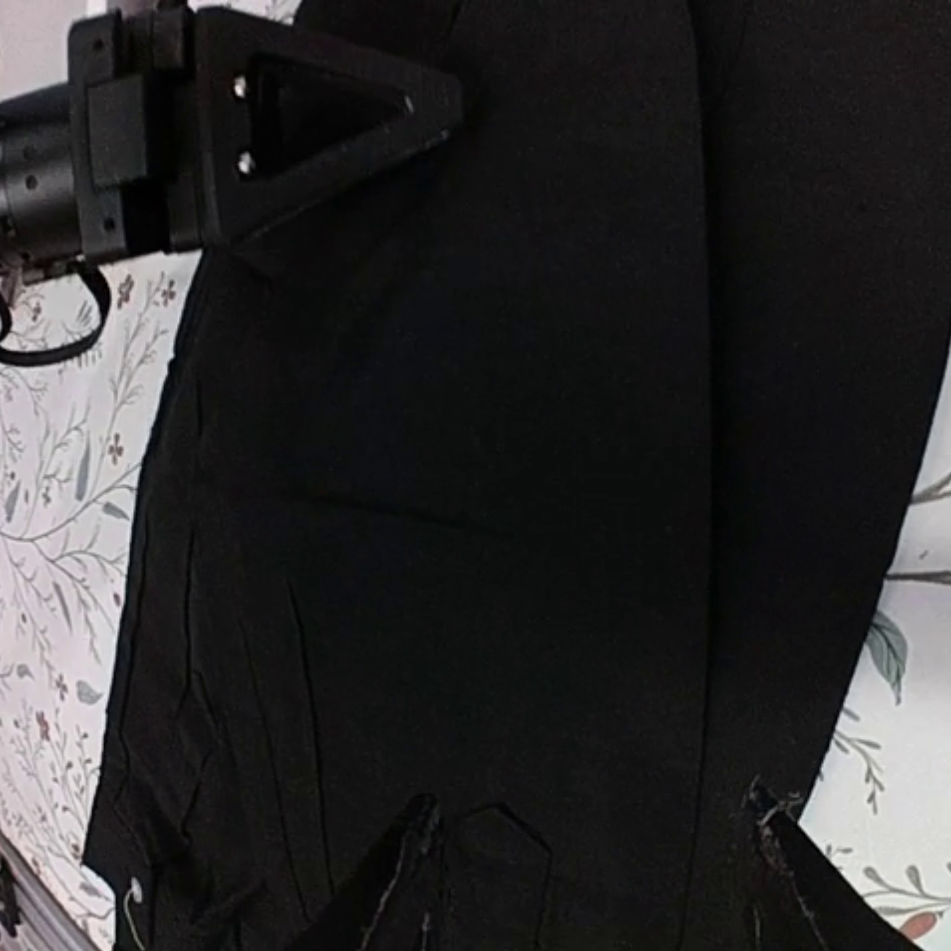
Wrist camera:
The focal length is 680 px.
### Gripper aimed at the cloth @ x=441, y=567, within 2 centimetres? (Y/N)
N

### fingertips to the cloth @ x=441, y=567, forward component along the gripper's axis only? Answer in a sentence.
That'd be 9.0 centimetres.

